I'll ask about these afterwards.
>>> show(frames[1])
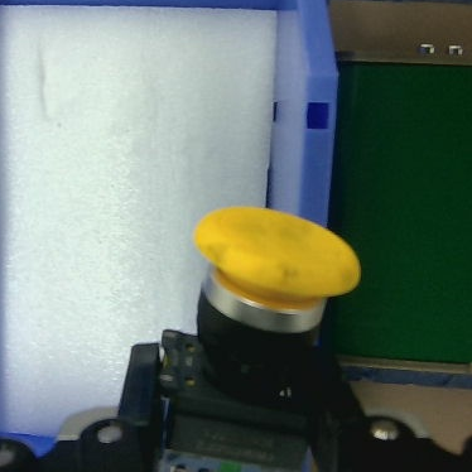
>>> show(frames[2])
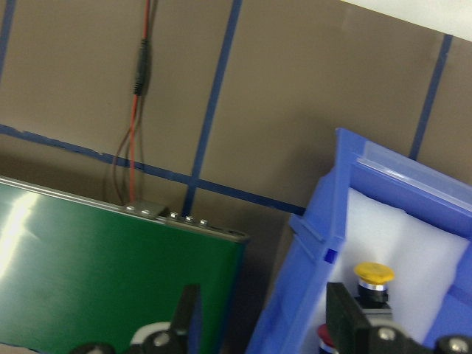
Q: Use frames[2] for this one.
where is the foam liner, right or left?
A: Right.
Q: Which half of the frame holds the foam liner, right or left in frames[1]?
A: Left.
